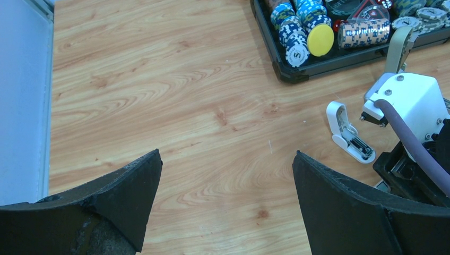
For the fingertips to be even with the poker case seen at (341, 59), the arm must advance twenty-three centimetres.
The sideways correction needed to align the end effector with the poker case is eighteen centimetres right.
